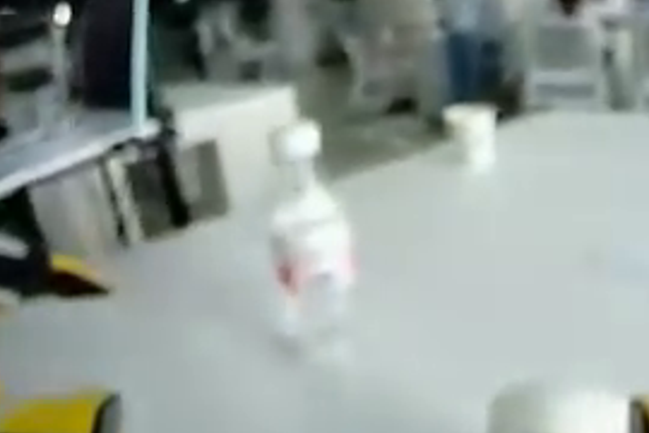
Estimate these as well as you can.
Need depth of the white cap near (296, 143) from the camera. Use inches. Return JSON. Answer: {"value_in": 12.9}
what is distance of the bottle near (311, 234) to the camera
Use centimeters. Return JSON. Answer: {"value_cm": 33.4}
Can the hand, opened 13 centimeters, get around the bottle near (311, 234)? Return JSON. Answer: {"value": true}
